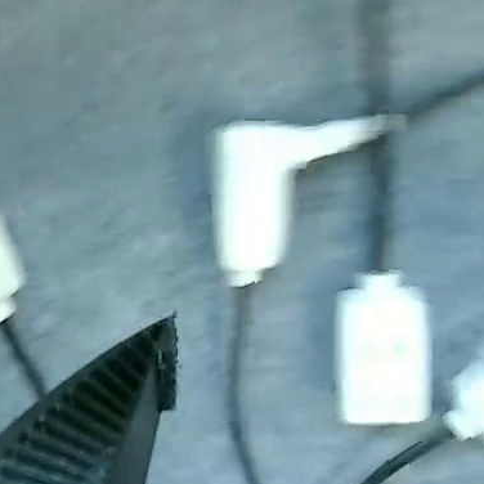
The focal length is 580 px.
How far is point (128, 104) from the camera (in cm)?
23.2
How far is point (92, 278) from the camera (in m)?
0.249
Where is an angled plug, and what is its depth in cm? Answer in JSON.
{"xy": [255, 193], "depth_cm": 20.4}
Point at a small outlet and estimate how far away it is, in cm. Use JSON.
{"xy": [384, 379], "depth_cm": 22.1}
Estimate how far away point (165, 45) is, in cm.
22.5
